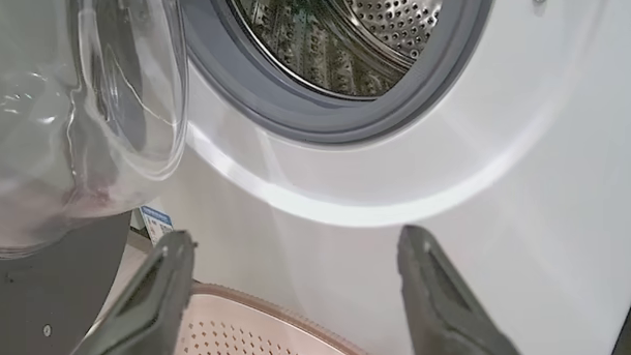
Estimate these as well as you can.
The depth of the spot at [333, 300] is 587 mm.
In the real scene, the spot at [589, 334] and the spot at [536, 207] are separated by 122 mm, point to point.
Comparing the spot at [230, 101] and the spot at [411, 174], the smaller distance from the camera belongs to the spot at [411, 174].
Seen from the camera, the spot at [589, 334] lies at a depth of 413 mm.
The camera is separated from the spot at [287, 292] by 634 mm.
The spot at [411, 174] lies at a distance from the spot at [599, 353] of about 206 mm.
